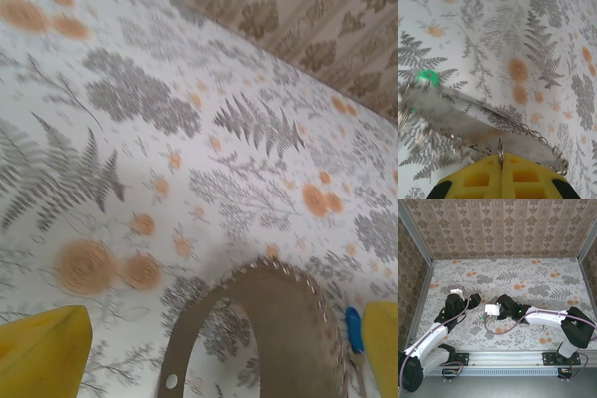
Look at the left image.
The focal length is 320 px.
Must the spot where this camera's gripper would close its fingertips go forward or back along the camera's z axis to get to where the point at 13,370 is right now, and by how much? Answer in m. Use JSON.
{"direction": "back", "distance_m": 0.029}

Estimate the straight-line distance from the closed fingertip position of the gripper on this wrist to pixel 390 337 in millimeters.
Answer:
43

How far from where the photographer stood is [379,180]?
532 millimetres

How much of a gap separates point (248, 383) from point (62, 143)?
0.243 metres

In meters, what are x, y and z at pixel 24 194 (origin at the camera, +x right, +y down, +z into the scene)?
(-0.122, -0.003, 0.234)

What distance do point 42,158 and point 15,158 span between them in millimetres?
17

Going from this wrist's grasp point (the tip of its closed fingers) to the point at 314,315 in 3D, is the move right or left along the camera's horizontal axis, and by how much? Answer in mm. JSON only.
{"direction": "right", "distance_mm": 66}

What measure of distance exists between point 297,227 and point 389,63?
0.453 metres

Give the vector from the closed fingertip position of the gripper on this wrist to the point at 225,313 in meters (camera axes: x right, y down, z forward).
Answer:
(0.015, 0.063, 0.178)

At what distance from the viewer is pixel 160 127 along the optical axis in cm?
32.8

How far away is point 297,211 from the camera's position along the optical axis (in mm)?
381

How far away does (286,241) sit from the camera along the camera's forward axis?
1.141ft

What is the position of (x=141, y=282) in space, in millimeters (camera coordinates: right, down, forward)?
(-43, 63, 247)

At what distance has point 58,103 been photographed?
280 mm

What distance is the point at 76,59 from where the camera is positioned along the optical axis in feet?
1.022

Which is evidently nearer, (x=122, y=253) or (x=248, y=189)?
(x=122, y=253)

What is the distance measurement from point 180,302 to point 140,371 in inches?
2.20

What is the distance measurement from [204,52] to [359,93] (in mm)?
412

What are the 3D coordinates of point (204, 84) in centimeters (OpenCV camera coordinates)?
(0.7, -14.1, 39.7)

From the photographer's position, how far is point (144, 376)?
8.62 inches

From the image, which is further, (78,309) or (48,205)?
(48,205)

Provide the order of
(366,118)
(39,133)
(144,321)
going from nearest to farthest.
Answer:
(144,321), (39,133), (366,118)

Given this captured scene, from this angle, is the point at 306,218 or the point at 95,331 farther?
the point at 306,218

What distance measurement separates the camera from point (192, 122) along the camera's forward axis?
35.4 centimetres

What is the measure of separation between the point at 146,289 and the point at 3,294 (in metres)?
0.092

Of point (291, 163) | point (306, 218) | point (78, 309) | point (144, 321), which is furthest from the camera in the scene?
point (291, 163)

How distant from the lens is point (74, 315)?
0.289 ft
